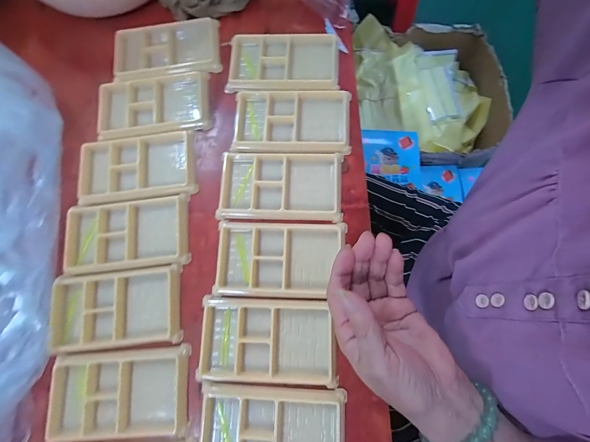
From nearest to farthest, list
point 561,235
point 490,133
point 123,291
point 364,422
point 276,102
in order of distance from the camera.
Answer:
point 561,235 → point 364,422 → point 123,291 → point 276,102 → point 490,133

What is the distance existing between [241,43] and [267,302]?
321 millimetres

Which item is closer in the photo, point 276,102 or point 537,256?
point 537,256

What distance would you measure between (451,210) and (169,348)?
47.3 cm

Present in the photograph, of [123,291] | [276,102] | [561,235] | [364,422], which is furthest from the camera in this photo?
[276,102]

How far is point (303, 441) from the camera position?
258 mm

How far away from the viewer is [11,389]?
254mm

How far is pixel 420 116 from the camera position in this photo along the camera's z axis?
0.865 m

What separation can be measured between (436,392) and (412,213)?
1.103ft

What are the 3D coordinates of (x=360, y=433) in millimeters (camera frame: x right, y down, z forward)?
(61, 200, 260)

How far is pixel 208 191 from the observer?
32.5 cm

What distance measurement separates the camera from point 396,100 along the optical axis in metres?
0.879

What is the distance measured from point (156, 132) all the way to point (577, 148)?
0.399 metres

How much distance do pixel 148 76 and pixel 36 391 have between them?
370mm

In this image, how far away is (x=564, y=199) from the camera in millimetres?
212

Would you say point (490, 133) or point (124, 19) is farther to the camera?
point (490, 133)

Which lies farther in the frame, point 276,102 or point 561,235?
point 276,102

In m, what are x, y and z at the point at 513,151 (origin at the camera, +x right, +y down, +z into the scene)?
(0.206, -0.066, 0.262)

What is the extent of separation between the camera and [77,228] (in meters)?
0.316

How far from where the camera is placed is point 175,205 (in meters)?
0.318

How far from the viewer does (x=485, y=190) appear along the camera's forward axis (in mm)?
289

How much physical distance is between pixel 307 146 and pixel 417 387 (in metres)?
0.247

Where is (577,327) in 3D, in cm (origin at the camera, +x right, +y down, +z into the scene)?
(19.4, 7.3, 19.0)
